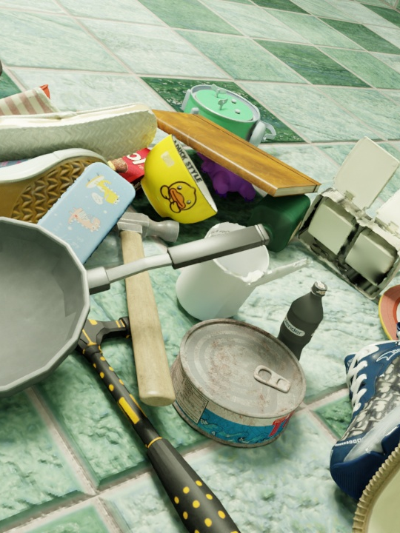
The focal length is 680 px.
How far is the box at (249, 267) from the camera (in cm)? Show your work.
Edges: (177, 298), (306, 259)
True size ≈ 14.4 cm
Size in pixels = √((306 − 177)² + (298 − 259)²) = 135 px
Depth = focal length × true size / size in pixels = 680 × 14.4 / 135 = 72.5 cm
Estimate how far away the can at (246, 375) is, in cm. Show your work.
Edges: (172, 381), (305, 381)
True size ≈ 13.1 cm
Size in pixels = 305 − 172 = 133 px
Depth = focal length × true size / size in pixels = 680 × 13.1 / 133 = 67.0 cm
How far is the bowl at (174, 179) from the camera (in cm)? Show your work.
Edges: (156, 143), (199, 222)
True size ≈ 11.6 cm
Size in pixels = √((199 − 156)² + (222 − 143)²) = 90 px
Depth = focal length × true size / size in pixels = 680 × 11.6 / 90 = 87.6 cm
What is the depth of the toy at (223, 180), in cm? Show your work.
Edges: (201, 166), (254, 198)
True size ≈ 9.2 cm
Size in pixels = √((254 − 201)² + (198 − 166)²) = 62 px
Depth = focal length × true size / size in pixels = 680 × 9.2 / 62 = 100.9 cm
